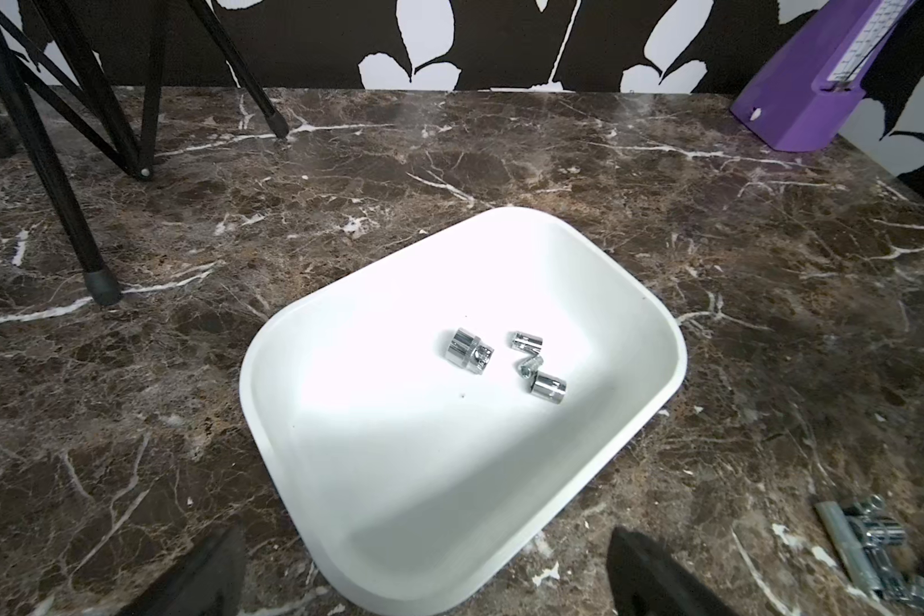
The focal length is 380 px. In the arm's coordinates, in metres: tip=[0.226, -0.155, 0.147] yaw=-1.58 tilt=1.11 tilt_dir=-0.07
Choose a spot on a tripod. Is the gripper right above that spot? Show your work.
Tripod: pixel (130, 150)
Going straight down, the gripper lands at: (400, 592)
Gap right in the picture ≈ -0.250 m
Gap up in the picture ≈ 0.301 m
Picture right, in the arm's axes = (cos(yaw), sin(yaw)) = (cos(-1.58), sin(-1.58)) = (-0.009, -1.000)
Picture up, in the arm's axes = (-sin(yaw), cos(yaw)) = (1.000, -0.009)
Move = gap right × picture right + gap up × picture up = -0.250 × (-0.009, -1.000) + 0.301 × (1.000, -0.009) = (0.303, 0.247) m
Target = tip + move = (0.226, -0.155) + (0.303, 0.247) = (0.529, 0.092) m
Length of the move = √(0.303² + 0.247²) = 0.391 m
Lined up (within 0.02 m)? 0.391 ≥ 0.02, so no
